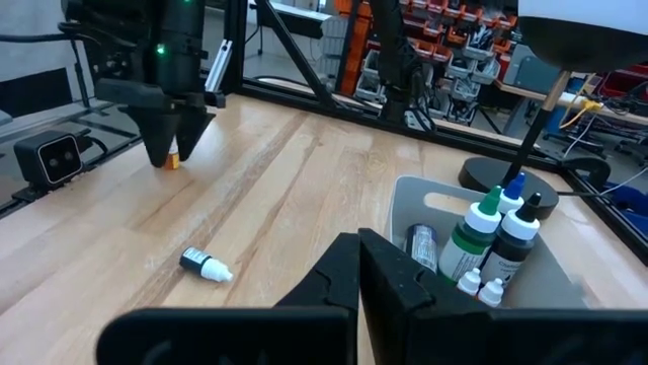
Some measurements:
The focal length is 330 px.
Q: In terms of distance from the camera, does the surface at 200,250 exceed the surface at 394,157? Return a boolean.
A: False
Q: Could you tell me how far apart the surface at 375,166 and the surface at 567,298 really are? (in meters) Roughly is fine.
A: 0.33 m.
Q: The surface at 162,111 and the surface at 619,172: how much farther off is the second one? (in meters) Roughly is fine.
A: 2.57 m.
